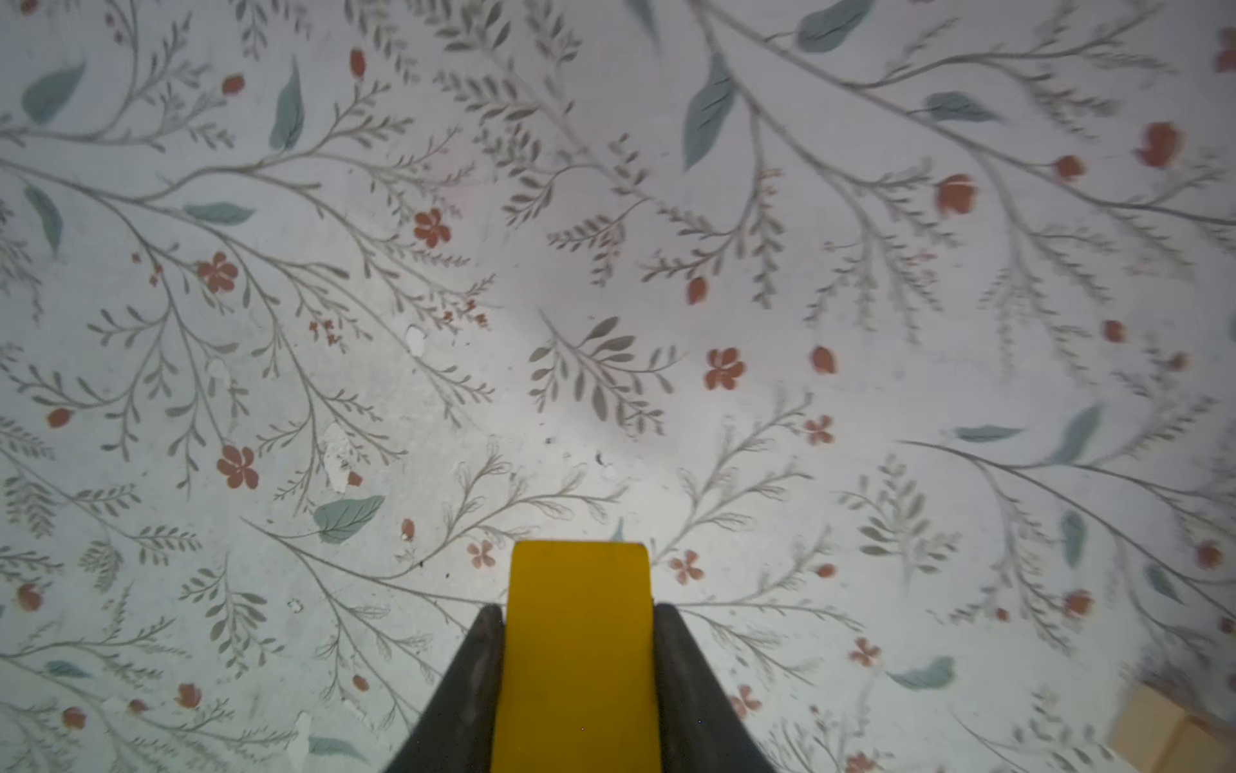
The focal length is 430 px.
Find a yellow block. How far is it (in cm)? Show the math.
Location: (577, 699)
Opposite edges: (503, 657), (652, 657)
Span in pixels = 652 - 503 = 149 px
True span ≈ 2.8 cm
Depth = focal length * true span / span in pixels = 430 * 2.8 / 149 = 8.1 cm
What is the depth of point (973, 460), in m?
0.17
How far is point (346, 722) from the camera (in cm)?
19.6
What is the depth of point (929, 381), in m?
0.17
